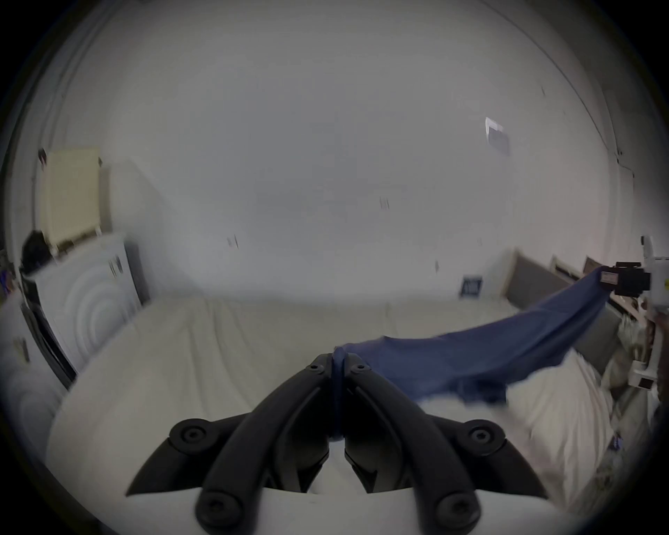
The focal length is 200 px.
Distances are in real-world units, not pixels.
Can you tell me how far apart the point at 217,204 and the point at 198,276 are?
1.222ft

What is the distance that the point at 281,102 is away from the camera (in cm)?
60.3

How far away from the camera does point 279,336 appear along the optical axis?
612mm

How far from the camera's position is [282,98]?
59.6 cm

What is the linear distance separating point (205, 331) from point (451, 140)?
4.274ft

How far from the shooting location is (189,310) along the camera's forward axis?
0.656 m

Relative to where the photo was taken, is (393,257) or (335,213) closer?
(335,213)

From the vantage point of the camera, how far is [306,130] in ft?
2.171

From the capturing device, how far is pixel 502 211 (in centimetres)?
86.2

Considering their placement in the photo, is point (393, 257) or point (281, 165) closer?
point (281, 165)

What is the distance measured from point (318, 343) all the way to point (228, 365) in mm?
285

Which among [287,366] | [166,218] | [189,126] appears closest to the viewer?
[287,366]

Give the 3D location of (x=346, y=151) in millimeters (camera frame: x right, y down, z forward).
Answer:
(46, -468, 709)

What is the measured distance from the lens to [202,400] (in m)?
0.339

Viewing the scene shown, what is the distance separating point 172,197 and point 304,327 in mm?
835

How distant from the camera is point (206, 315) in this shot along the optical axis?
0.654m

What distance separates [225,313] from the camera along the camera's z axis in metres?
0.686

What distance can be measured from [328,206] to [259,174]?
313mm

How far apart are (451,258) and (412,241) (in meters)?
0.266

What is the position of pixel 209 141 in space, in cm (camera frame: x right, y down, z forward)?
(-53.0, -53.9, 62.0)

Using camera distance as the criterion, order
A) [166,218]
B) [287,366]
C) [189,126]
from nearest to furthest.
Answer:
[287,366], [189,126], [166,218]

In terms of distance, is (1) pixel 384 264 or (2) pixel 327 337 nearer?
(2) pixel 327 337

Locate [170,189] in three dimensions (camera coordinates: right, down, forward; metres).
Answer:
(-0.763, -0.364, 0.665)
